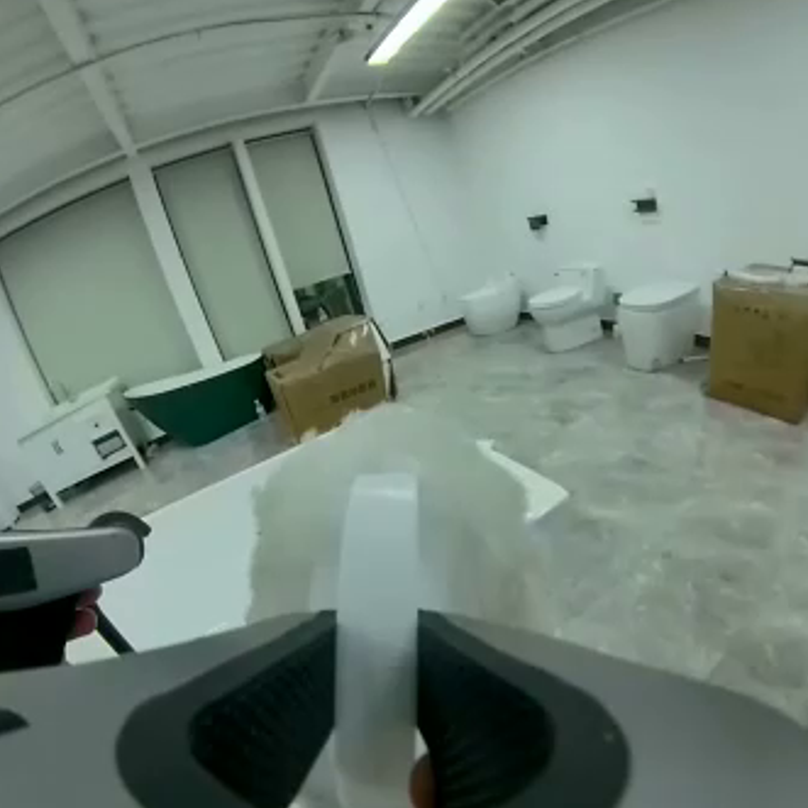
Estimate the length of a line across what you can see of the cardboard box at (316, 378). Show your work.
True span: about 77.3 cm
Endpoints: (273, 394), (379, 356)
Apparent span = sqrt((379 - 273)^2 + (394 - 356)^2) = 113 px
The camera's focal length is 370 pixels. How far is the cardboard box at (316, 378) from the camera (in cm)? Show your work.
Depth = focal length * true span / apparent span = 370 * 77.3 / 113 = 253.1 cm
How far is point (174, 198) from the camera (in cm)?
300.3
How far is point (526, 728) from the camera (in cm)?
6.7
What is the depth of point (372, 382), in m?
2.60
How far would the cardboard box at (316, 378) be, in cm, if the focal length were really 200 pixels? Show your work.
Depth = focal length * true span / apparent span = 200 * 77.3 / 113 = 136.8 cm
